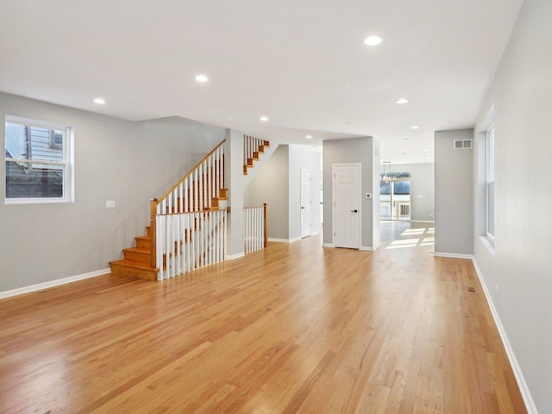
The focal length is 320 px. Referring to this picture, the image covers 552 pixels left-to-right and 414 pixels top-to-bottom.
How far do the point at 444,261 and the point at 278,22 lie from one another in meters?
5.65

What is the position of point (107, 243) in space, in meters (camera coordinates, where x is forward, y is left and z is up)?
(5.66, 2.95, -0.65)

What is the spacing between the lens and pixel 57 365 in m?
2.60

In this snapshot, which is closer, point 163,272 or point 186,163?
point 163,272

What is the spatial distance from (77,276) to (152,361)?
339 centimetres

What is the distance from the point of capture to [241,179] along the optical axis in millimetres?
7058

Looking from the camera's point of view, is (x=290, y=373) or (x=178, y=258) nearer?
(x=290, y=373)

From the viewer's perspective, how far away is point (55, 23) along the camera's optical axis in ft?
8.39

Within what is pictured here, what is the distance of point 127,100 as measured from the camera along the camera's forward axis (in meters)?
4.62

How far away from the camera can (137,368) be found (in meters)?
2.51

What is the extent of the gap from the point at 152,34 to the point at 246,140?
495 cm

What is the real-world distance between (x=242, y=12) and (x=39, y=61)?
2.33 m

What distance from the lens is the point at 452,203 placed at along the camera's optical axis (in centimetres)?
661

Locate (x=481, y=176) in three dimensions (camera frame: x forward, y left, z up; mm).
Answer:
(5300, -3434, 501)

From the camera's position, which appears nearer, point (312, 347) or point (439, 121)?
point (312, 347)

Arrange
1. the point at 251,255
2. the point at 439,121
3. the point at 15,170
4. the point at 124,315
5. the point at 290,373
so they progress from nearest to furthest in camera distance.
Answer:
the point at 290,373 → the point at 124,315 → the point at 15,170 → the point at 439,121 → the point at 251,255

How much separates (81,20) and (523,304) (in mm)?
3903

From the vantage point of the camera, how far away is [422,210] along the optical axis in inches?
577

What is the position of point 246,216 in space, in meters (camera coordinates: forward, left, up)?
(7.83, 0.71, -0.24)

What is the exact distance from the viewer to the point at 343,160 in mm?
7845

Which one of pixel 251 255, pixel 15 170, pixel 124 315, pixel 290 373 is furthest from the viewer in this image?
pixel 251 255

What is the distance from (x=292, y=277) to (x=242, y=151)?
3206 mm

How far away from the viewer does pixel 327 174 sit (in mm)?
8076
